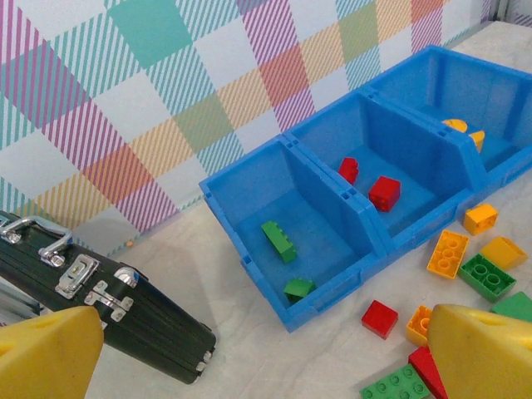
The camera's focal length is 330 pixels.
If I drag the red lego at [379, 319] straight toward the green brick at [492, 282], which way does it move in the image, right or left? right
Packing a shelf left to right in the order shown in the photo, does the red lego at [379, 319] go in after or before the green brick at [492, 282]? before
